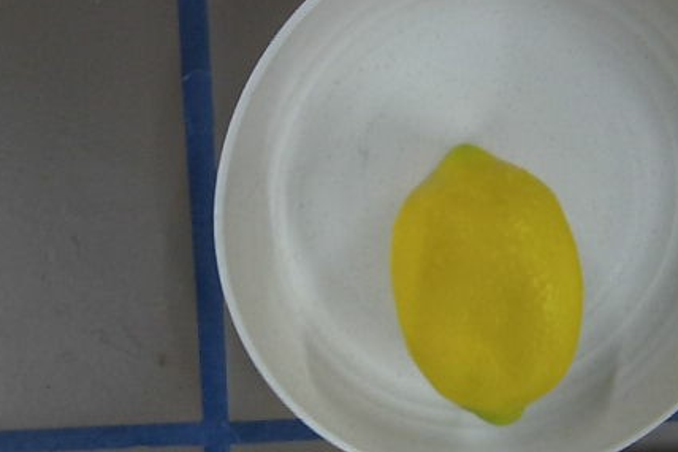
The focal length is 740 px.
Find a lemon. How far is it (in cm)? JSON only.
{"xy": [487, 279], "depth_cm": 22.7}
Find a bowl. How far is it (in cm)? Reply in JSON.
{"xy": [547, 38], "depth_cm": 25.8}
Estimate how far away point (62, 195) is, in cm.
25.7
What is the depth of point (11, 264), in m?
0.262
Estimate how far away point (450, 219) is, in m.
0.236
